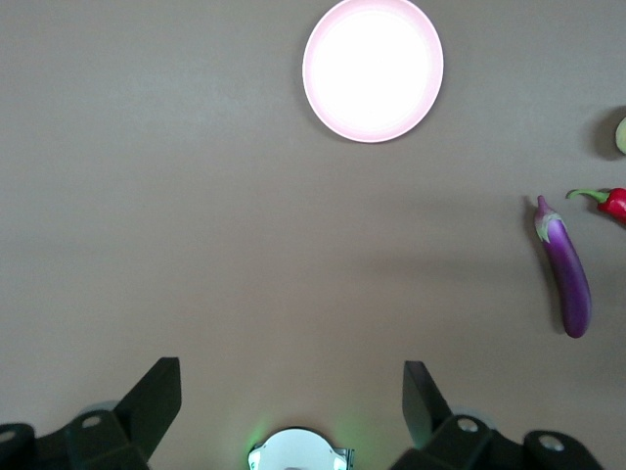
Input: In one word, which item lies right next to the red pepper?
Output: Eggplant
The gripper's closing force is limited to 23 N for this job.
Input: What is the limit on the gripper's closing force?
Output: The closing force is limited to 23 N.
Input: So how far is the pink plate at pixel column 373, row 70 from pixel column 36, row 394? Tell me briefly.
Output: Best guess: 835 millimetres.
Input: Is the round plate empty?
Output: Yes, it's empty.
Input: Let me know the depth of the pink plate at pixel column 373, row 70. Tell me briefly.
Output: About 549 millimetres from the camera.
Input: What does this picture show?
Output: A robot gripper's view of a grey surface with a pink-rimmed white plate, a purple eggplant, a red pepper and a pale item cut off at the right edge.
